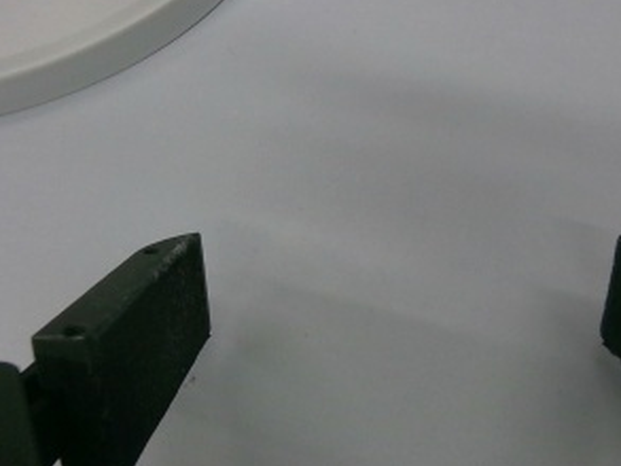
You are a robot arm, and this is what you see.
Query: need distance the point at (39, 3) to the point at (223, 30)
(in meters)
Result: 0.059m
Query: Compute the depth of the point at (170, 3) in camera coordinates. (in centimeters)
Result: 15.1cm
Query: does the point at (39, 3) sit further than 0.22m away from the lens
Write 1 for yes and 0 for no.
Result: 0
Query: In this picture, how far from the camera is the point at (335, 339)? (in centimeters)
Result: 10.6cm
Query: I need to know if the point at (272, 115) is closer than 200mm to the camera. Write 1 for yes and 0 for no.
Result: 1
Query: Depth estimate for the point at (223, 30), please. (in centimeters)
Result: 15.6cm
